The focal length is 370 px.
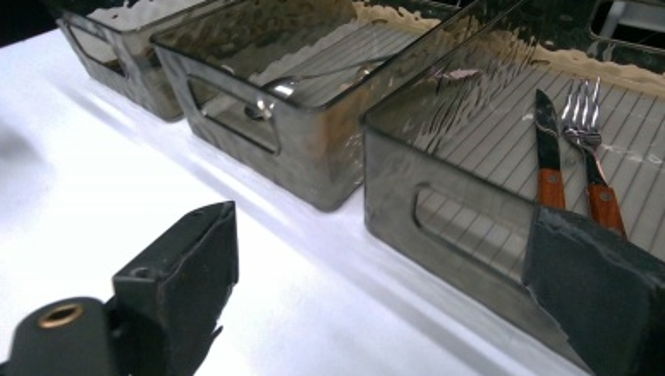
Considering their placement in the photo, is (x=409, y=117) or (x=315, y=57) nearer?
(x=409, y=117)

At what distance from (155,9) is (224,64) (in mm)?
159

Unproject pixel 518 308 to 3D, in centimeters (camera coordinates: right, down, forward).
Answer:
(8.2, 5.3, 16.1)

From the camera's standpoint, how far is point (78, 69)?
0.397m

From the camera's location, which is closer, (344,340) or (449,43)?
(344,340)

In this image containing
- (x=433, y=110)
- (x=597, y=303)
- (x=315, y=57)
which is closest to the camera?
(x=597, y=303)

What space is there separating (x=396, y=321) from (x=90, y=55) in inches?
13.79

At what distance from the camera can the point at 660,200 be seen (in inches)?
8.50

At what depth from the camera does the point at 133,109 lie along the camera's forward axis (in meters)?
0.335

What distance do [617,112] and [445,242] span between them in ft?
0.690

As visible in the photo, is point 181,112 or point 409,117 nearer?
point 409,117

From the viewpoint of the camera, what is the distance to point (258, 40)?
339 millimetres

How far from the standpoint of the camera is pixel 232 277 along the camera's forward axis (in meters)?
0.090

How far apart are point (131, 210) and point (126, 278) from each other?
8.35 inches

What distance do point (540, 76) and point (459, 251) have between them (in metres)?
0.231

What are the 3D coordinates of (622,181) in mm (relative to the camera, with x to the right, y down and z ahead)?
(183, -4, 228)

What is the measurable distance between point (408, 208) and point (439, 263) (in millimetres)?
33

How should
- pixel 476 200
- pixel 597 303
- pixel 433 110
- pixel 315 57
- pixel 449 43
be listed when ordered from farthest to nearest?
pixel 315 57 > pixel 449 43 > pixel 433 110 > pixel 476 200 > pixel 597 303

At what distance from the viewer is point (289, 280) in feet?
0.659

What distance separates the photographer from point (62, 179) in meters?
0.278

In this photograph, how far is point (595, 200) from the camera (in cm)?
20.4

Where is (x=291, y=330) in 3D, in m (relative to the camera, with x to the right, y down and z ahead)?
(-0.020, 0.070, 0.182)

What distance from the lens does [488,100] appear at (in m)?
0.294
